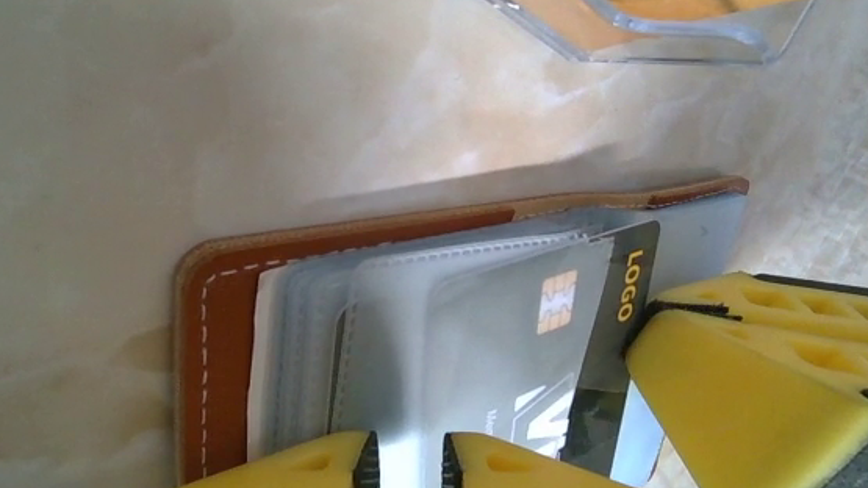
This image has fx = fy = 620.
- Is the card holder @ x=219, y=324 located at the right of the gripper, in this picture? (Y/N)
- N.
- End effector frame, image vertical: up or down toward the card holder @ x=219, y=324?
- In image space, the end effector points at the card holder @ x=219, y=324 after moving up.
